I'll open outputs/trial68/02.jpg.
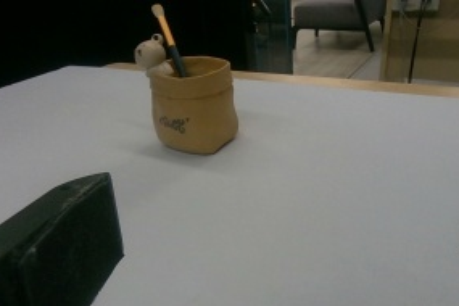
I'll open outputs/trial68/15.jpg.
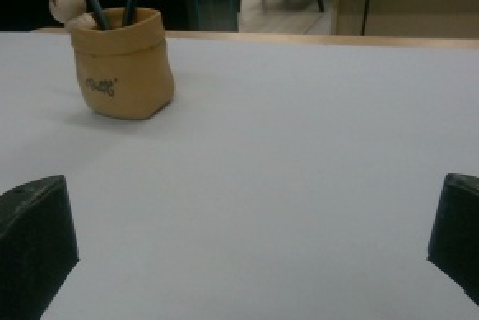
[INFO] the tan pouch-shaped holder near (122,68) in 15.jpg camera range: 28.6 centimeters.
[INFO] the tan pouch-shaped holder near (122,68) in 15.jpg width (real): 7.8 centimeters.
